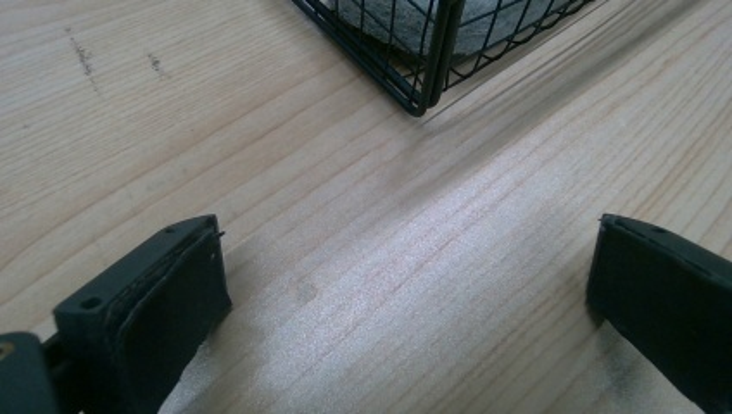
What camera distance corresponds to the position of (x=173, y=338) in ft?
0.221

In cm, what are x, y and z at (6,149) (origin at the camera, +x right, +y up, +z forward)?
(-11.4, 1.9, 11.8)

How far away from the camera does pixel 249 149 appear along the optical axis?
0.118 m

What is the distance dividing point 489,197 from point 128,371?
0.307ft

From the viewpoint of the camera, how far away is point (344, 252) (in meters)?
0.102

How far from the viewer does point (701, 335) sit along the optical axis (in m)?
0.063

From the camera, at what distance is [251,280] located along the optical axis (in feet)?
0.325

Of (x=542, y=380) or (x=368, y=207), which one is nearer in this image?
(x=542, y=380)

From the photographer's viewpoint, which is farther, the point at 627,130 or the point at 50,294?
the point at 627,130

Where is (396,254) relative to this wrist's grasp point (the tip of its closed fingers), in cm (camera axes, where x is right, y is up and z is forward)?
(-0.1, -0.5, -1.2)

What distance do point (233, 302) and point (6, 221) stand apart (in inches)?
2.88

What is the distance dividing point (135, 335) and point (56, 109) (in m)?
0.111

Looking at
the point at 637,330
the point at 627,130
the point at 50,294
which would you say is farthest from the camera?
the point at 627,130

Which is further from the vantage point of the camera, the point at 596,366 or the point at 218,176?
the point at 218,176

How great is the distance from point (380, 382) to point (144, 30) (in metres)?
0.152

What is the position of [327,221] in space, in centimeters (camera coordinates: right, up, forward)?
(-1.1, -0.4, 10.6)

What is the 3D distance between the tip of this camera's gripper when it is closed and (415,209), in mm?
10

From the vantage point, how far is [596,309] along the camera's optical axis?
93 mm

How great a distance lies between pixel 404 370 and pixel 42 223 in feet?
0.358

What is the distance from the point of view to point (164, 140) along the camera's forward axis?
0.392ft

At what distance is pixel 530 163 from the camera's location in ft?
0.375

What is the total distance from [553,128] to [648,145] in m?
0.029

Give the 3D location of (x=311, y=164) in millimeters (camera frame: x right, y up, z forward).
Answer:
(-17, 13, 115)

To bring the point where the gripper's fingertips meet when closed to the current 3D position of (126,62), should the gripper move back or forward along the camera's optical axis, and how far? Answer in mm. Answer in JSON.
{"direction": "forward", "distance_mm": 22}

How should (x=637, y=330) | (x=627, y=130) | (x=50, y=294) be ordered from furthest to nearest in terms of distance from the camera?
(x=627, y=130)
(x=50, y=294)
(x=637, y=330)

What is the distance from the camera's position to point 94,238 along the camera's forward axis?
104 mm

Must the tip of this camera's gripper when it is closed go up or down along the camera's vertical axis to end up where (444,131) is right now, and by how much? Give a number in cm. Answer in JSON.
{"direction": "up", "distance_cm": 3.2}
